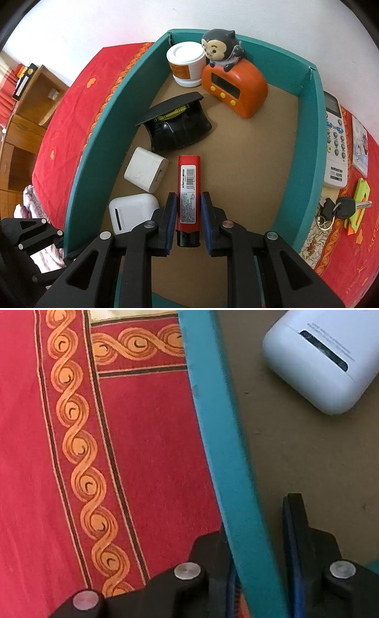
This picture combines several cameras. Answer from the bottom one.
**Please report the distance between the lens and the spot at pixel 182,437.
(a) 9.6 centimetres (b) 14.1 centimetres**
b

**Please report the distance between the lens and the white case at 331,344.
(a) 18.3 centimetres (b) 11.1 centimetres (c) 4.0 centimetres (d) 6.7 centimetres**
b

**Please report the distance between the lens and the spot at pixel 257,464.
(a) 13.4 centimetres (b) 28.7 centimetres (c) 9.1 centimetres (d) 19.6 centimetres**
a

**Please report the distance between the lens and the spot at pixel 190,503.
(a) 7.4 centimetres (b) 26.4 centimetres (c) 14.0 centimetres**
c

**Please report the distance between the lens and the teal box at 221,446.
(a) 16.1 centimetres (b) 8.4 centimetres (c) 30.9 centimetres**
b

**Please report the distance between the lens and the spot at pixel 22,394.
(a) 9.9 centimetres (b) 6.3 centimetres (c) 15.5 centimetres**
c

